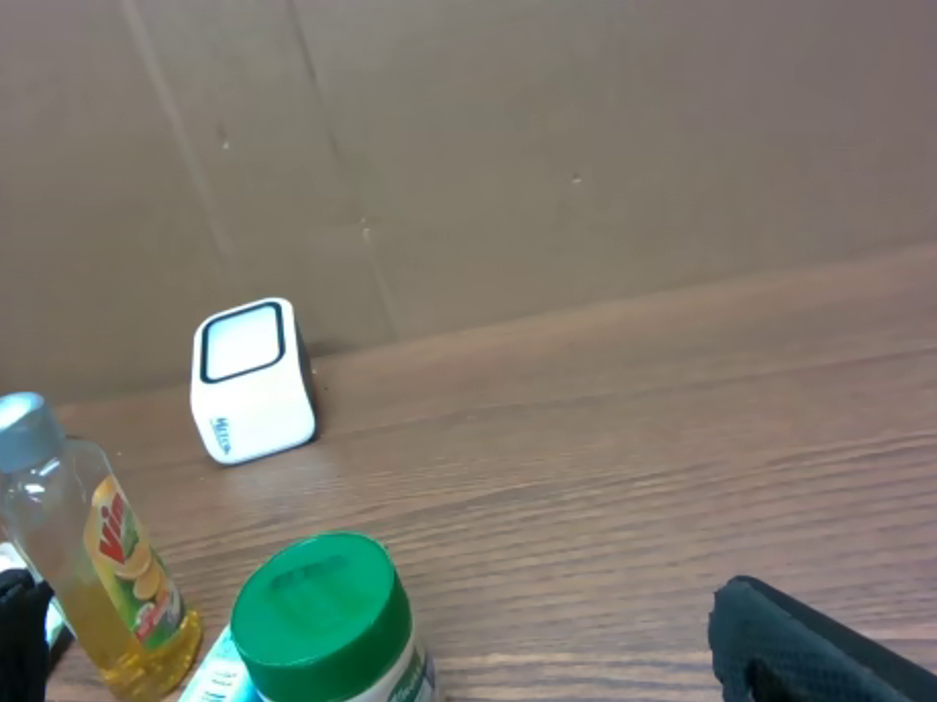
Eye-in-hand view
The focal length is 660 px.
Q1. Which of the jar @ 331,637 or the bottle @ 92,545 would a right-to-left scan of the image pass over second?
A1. The bottle

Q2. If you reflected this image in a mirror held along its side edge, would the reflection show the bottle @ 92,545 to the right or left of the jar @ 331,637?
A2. Right

